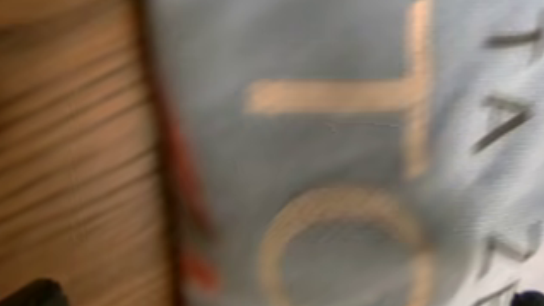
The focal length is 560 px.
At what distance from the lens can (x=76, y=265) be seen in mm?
134

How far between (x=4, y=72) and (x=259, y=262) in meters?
0.058

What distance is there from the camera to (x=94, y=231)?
0.429 feet

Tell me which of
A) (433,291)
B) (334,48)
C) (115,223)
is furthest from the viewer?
(115,223)

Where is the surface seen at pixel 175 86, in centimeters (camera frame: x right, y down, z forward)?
(-1.6, -1.2, 9.5)

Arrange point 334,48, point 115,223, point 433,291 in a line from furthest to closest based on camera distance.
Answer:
point 115,223, point 433,291, point 334,48

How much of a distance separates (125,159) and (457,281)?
73 mm

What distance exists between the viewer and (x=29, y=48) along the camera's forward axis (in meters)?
0.100

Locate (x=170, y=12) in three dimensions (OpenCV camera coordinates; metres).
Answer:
(-0.016, -0.023, 0.089)

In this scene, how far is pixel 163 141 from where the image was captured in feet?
0.403

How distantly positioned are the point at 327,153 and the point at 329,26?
0.073 ft

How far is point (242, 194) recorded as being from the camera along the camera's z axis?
101 millimetres

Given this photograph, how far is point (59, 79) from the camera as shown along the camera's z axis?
4.15 inches

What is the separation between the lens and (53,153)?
0.375 feet

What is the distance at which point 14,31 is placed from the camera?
97 mm

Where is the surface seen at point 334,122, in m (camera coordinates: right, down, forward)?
(0.011, -0.005, 0.095)

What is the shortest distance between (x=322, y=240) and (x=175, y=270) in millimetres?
58

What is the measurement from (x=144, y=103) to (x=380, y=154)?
0.050 meters

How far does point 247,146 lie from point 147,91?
2.9 centimetres

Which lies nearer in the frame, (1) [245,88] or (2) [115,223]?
(1) [245,88]

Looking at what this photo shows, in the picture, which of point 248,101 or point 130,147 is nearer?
point 248,101

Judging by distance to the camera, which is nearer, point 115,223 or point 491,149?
point 491,149

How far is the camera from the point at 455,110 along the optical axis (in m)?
0.099
